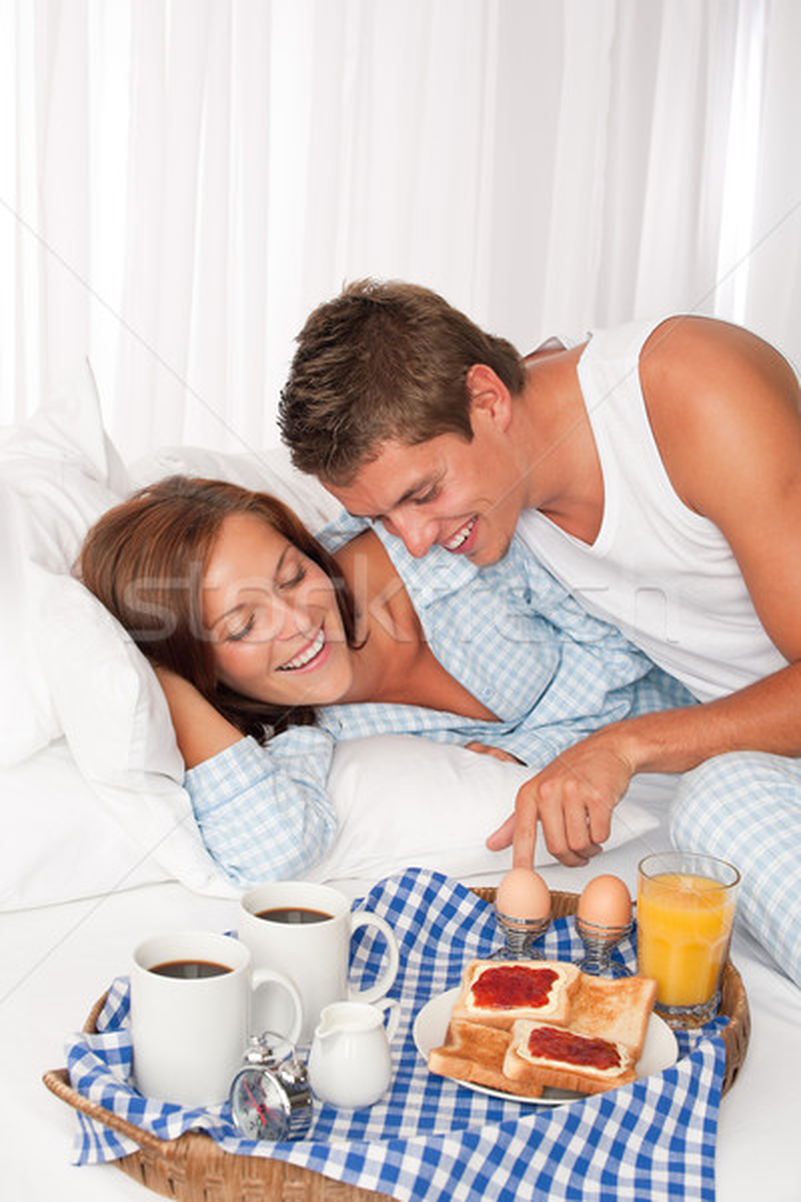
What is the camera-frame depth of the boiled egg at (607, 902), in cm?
118.9
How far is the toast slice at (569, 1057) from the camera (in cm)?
95.7
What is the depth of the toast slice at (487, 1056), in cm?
98.4
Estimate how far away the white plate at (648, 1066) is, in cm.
104.0
